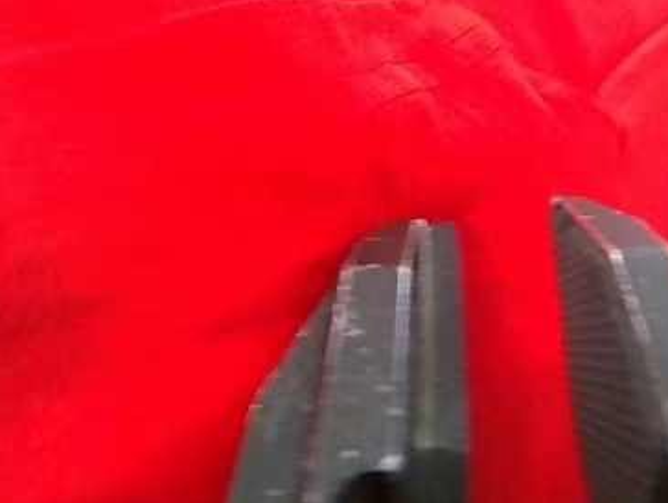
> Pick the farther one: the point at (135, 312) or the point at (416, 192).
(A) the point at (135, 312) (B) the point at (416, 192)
(B) the point at (416, 192)
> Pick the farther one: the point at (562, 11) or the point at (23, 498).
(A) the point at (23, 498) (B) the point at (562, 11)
(B) the point at (562, 11)
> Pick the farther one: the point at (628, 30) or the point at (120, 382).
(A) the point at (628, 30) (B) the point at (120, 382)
(A) the point at (628, 30)
